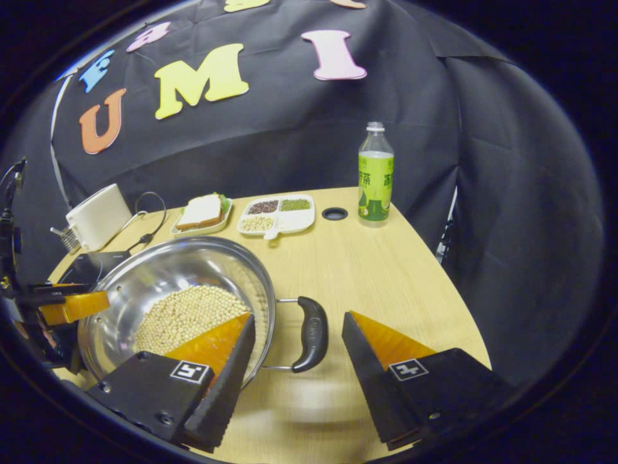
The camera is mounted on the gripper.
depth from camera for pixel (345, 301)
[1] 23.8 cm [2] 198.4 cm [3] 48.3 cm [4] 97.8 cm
[1]
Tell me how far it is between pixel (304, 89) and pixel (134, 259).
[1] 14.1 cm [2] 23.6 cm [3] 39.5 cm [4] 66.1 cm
[4]
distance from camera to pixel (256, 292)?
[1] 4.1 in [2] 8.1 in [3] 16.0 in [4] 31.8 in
[2]
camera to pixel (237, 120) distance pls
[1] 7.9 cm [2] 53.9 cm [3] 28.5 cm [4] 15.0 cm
[2]
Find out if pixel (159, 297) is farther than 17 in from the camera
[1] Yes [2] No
[2]
